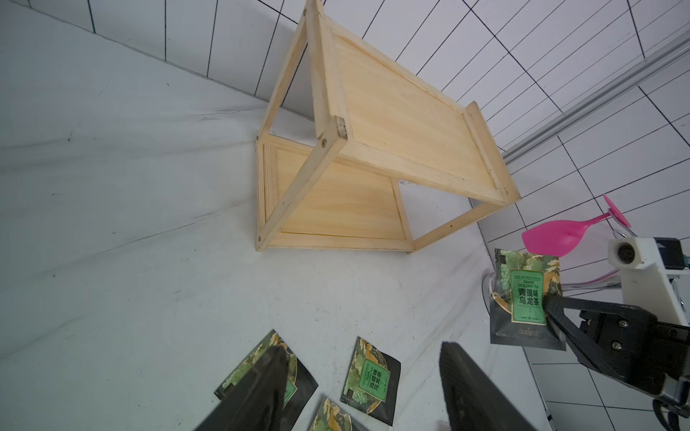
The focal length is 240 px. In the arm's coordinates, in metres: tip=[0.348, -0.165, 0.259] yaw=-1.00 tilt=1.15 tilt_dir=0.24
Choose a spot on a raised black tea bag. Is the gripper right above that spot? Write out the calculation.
Raised black tea bag: pixel (526, 298)
Where the gripper would land: (225, 371)
Gap right in the image ≈ 0.214 m
Gap up in the image ≈ 0.056 m
Image right, in the arm's axes = (cos(yaw), sin(yaw)) = (cos(-1.00), sin(-1.00)) = (0.540, -0.841)
Image up, in the arm's axes = (-sin(yaw), cos(yaw)) = (0.841, 0.540)
Move = gap right × image right + gap up × image up = 0.214 × (0.540, -0.841) + 0.056 × (0.841, 0.540) = (0.163, -0.150) m
New position = tip + move = (0.348, -0.165) + (0.163, -0.150) = (0.511, -0.315) m
Length of the move = √(0.163² + (-0.150)²) = 0.222 m
Lined up (within 0.02 m)? 0.222 ≥ 0.02, so no
